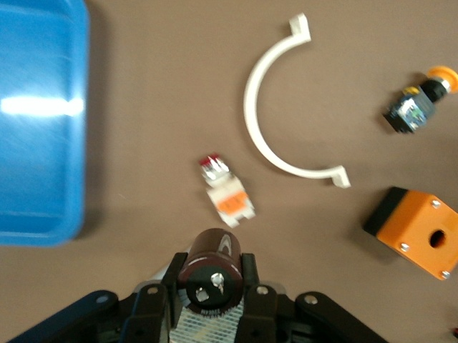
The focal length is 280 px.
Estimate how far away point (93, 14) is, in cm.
28.9
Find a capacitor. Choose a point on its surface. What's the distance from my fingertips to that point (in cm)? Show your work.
Where the fingertips would meet: at (213, 279), depth ≈ 16.4 cm
Capacitor: at (210, 280), depth ≈ 12.9 cm
Forward = object depth − fingertip depth = 12.9 − 16.4 = -3.5 cm
Right of the fingertips ≈ 0.1 cm
Down from the fingertips ≈ -1.3 cm
Straight-line distance = √(forward² + right² + down²) = √((-3.5)² + 0.1² + (-1.3)²) = 3.7 cm
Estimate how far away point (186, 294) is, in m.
0.13
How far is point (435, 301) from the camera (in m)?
0.39
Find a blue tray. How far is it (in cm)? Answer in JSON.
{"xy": [44, 32], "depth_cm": 28.5}
